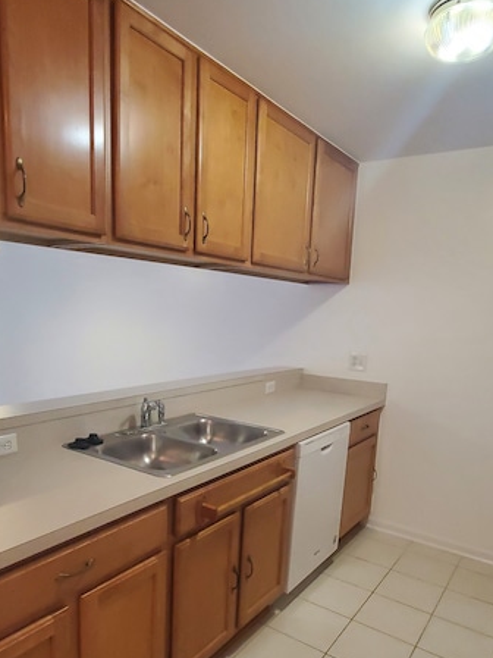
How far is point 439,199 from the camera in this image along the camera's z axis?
9.36ft

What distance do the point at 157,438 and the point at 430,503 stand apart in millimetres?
1818

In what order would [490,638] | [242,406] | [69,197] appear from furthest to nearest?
1. [242,406]
2. [490,638]
3. [69,197]

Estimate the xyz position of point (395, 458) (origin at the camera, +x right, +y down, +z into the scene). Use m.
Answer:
(0.96, 0.86, 2.96)

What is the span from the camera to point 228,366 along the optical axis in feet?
11.9

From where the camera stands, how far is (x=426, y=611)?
2160 mm

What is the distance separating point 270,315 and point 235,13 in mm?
1969

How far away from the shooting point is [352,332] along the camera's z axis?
3.13 metres

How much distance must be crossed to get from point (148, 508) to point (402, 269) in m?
2.20

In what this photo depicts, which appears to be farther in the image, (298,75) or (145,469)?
(298,75)

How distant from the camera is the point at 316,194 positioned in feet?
8.92

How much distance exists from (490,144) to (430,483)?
6.33 ft

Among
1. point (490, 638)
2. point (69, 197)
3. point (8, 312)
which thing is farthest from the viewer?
point (8, 312)

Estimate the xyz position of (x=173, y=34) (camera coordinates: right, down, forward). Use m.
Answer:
(-0.25, -0.99, 1.82)

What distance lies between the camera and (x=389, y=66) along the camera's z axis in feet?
6.52

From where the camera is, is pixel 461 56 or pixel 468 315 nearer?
pixel 461 56

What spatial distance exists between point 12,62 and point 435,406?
2560 mm

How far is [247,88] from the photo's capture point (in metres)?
2.18

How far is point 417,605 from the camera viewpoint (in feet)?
7.23

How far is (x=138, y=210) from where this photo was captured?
67.5 inches

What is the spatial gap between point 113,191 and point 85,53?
14.8 inches

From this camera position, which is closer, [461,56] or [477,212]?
[461,56]

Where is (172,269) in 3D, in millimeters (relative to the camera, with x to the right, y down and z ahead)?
(-561, -403, 3718)
